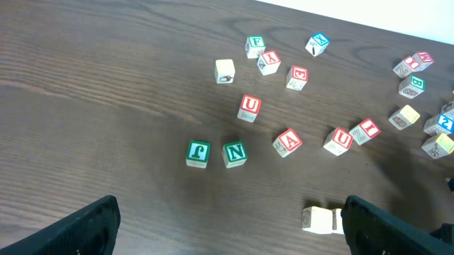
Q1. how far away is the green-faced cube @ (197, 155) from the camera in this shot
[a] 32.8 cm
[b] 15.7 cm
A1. a

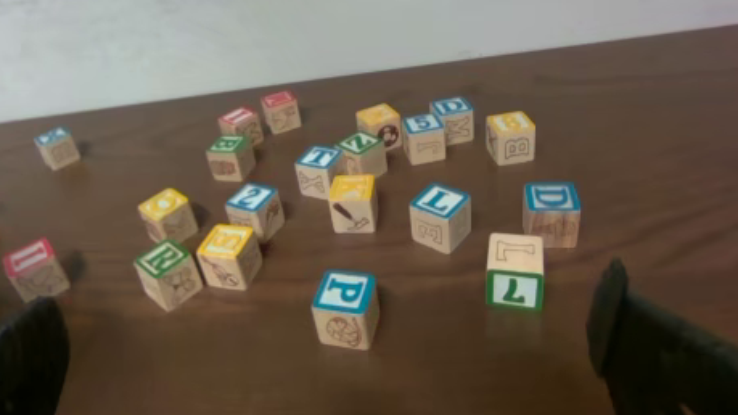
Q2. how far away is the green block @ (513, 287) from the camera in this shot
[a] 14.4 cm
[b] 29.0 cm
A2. b

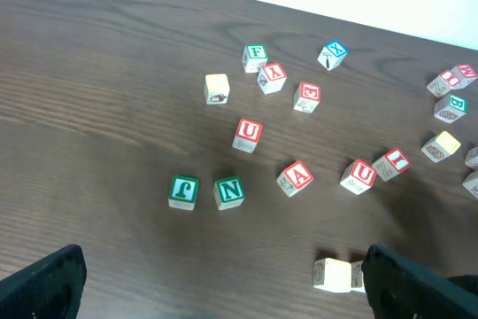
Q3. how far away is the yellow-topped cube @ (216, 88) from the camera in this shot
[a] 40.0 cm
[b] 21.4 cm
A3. a

